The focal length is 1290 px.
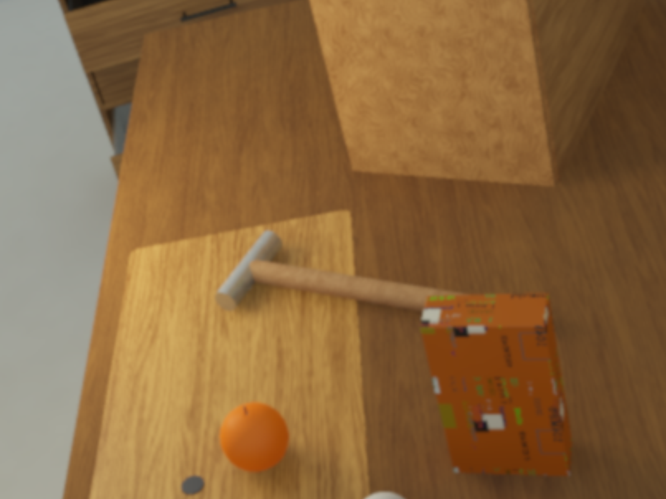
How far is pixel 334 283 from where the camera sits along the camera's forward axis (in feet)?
4.56

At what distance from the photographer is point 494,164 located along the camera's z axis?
1.50m

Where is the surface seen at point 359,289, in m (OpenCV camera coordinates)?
(0.027, 0.042, 1.375)

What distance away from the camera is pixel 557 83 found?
1.45 m

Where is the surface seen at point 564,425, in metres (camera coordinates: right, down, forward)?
(0.196, 0.149, 1.134)

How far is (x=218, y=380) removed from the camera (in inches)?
52.75

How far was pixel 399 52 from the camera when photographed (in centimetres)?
144.6

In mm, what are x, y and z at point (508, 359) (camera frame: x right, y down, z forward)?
(142, 89, 1078)

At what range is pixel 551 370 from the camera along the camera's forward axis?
3.533 feet

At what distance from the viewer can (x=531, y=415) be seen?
111.4cm

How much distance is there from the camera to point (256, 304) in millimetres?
1424

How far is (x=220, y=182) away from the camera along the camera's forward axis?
1634 millimetres
